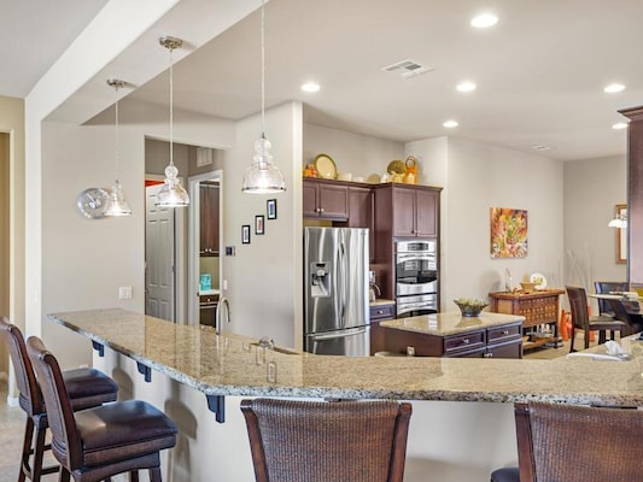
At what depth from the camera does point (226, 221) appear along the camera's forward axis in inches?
229

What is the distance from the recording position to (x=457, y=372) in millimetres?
1683

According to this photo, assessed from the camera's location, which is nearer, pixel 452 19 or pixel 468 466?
pixel 468 466

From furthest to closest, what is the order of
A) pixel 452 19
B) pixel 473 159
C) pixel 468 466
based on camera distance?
pixel 473 159 > pixel 452 19 > pixel 468 466

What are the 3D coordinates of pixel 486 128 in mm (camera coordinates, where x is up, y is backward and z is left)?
(1346, -6088, -1972)

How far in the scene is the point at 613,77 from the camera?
4.24m

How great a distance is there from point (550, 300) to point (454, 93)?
13.2 feet

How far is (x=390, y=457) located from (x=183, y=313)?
5.30 metres

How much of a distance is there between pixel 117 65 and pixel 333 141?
3.43 metres

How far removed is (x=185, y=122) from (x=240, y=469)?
155 inches

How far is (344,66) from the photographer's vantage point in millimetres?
3955

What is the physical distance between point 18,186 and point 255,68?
248 cm

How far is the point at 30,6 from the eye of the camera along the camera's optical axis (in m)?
2.93

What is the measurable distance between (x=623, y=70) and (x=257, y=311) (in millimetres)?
3941

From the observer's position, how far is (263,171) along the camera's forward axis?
2.45m

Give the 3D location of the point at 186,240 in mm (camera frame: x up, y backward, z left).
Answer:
(7, -6347, 1669)

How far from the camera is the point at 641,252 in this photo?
2317 millimetres

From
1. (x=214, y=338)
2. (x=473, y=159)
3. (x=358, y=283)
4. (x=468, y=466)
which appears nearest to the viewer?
(x=468, y=466)

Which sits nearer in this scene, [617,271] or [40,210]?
[40,210]

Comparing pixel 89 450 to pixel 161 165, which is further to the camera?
pixel 161 165

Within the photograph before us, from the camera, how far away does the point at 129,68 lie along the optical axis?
299cm

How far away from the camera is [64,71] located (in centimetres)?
362

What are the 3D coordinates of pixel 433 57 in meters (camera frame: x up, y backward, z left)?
(1.35, -3.75, -0.82)
